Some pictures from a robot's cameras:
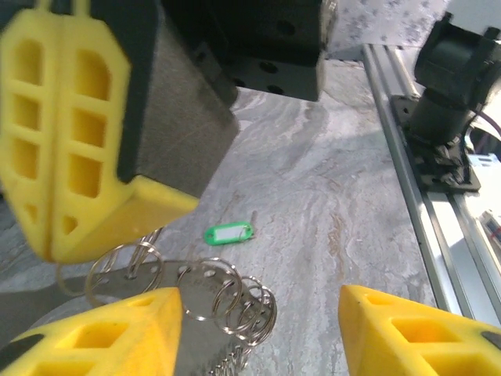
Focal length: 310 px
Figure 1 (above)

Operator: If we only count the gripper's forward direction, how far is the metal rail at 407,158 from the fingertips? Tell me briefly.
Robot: 308 millimeters.
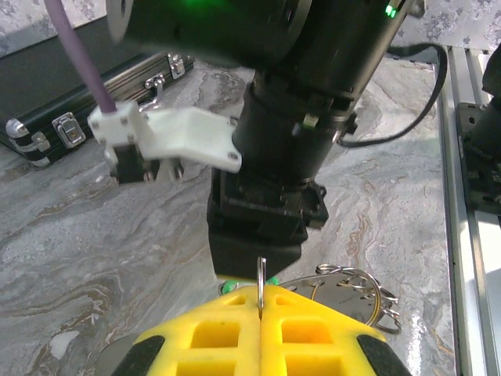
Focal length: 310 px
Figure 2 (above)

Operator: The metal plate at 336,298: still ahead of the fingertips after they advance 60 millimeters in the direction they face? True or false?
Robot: true
